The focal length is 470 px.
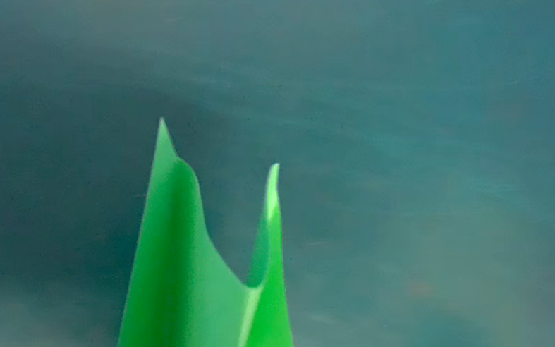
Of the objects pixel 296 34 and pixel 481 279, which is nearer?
pixel 296 34

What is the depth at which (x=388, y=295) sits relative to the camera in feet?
0.722

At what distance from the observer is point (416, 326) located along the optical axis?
0.224 metres

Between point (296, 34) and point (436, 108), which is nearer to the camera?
point (296, 34)

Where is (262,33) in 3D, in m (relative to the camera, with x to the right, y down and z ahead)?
(-0.008, -0.056, 0.208)

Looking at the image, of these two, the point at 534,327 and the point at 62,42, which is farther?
the point at 534,327

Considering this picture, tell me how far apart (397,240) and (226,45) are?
0.363ft

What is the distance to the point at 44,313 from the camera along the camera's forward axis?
171 mm

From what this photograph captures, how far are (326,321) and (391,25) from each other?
0.129m

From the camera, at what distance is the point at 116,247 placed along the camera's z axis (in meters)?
0.182

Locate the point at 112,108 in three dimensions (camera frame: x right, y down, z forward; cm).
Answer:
(-6.8, -2.4, 18.5)

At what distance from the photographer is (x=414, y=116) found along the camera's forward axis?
0.230 meters

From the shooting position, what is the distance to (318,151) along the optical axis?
0.213m

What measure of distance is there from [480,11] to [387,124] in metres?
0.073

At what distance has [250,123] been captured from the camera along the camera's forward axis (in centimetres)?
20.4

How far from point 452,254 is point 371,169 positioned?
0.053 m

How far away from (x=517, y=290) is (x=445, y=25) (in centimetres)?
12.1

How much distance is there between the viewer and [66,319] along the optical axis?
0.571 ft

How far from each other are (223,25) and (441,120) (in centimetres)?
11.0

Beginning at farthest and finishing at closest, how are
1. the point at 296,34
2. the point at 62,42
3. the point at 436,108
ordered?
1. the point at 436,108
2. the point at 296,34
3. the point at 62,42

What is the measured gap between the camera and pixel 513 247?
24.3cm

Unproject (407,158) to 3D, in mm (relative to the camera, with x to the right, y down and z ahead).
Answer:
(57, -6, 227)

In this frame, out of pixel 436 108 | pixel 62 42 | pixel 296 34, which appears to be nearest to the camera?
pixel 62 42
